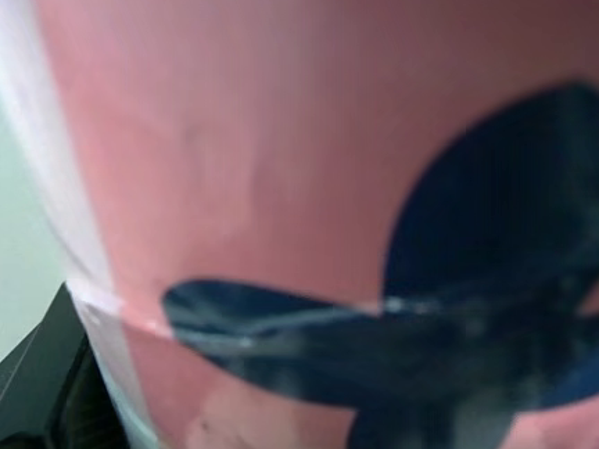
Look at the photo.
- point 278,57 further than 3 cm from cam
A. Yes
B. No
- A
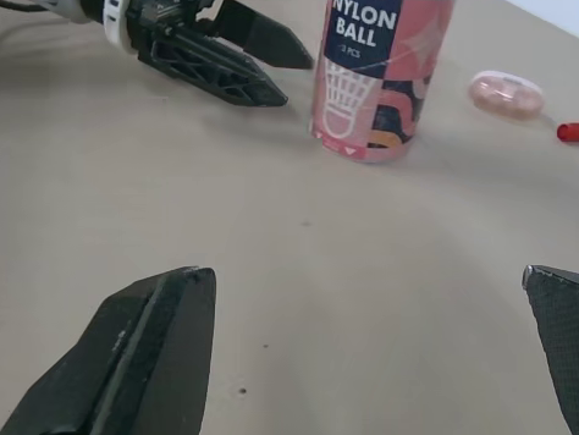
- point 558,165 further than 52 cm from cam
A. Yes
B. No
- B
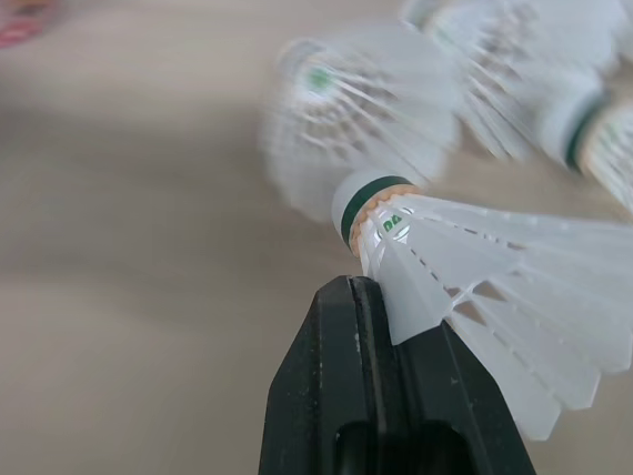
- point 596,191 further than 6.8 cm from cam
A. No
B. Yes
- B
